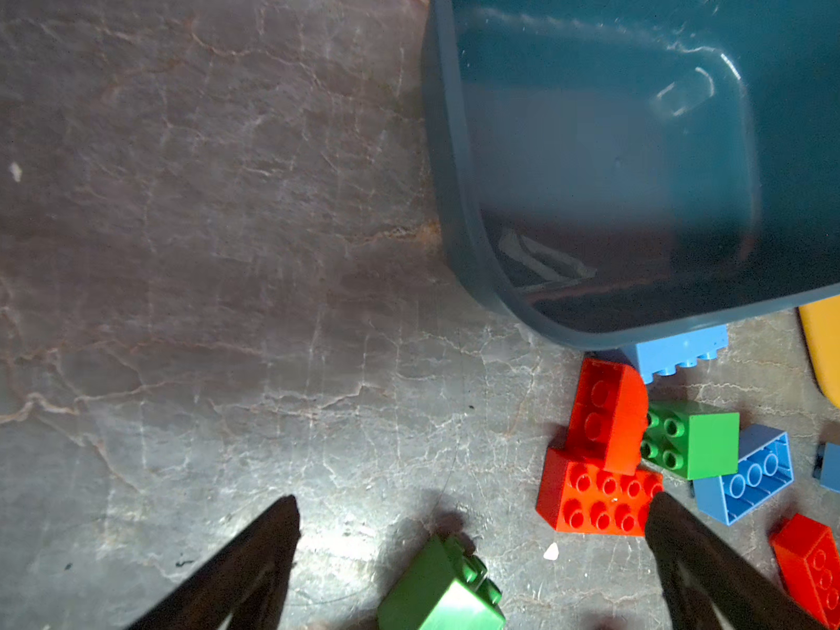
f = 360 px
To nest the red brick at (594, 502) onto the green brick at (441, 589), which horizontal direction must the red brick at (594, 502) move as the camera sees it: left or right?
left
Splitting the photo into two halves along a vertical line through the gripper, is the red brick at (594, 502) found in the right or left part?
right
